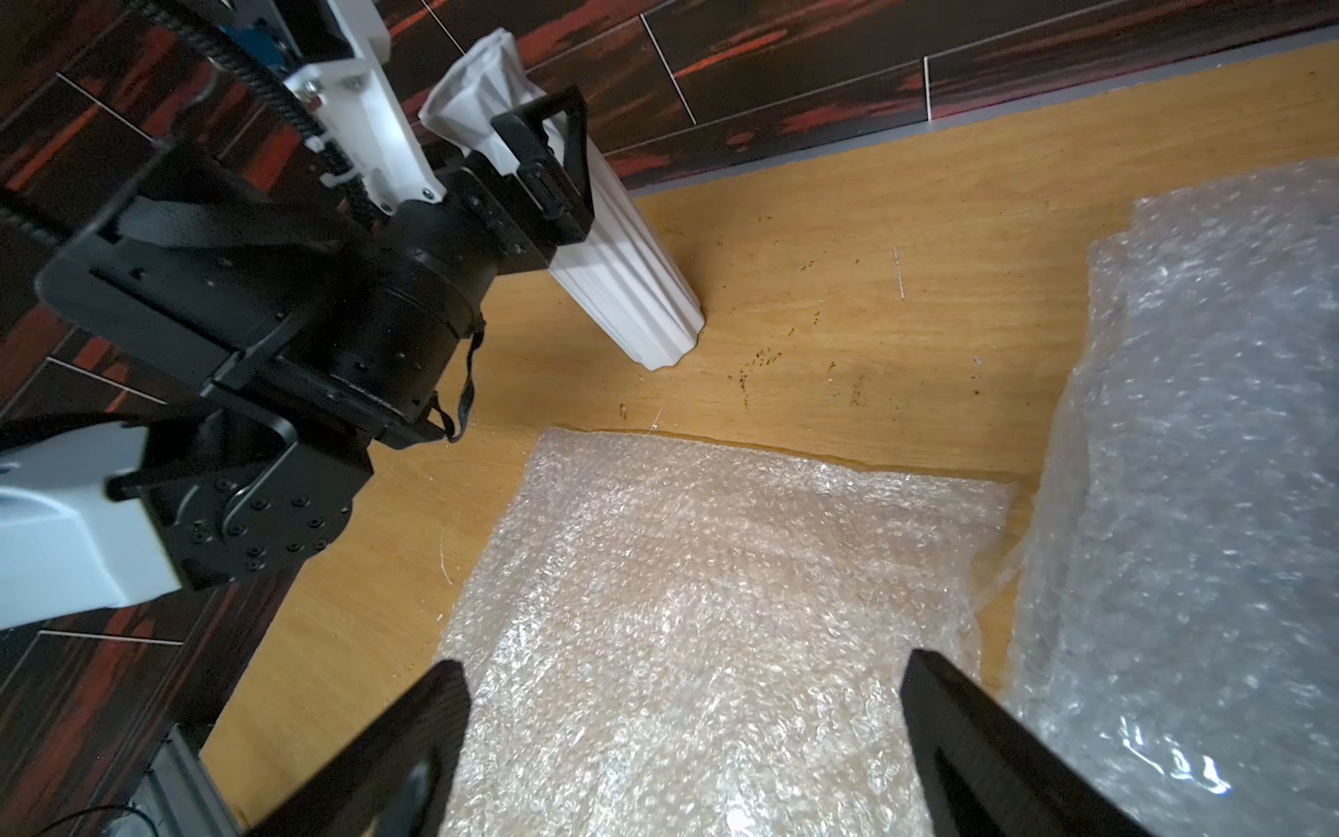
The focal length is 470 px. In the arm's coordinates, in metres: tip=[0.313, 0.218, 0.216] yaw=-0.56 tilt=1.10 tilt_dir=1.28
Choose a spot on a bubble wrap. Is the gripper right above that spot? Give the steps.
Bubble wrap: pixel (704, 597)
Spot straight below the gripper: (857, 720)
Gap right in the picture ≈ -0.086 m
Gap up in the picture ≈ 0.068 m
Picture right, in the arm's axes = (cos(yaw), sin(yaw)) = (cos(-0.56), sin(-0.56)) = (0.847, -0.531)
Picture up, in the arm's axes = (-sin(yaw), cos(yaw)) = (0.531, 0.847)
Move = gap right × picture right + gap up × picture up = -0.086 × (0.847, -0.531) + 0.068 × (0.531, 0.847) = (-0.037, 0.103) m
Goal = tip + move = (0.313, 0.218) + (-0.037, 0.103) = (0.276, 0.321) m
Distance to move = √((-0.037)² + 0.103²) = 0.109 m
Lined up (within 0.02 m)? 0.109 ≥ 0.02, so no
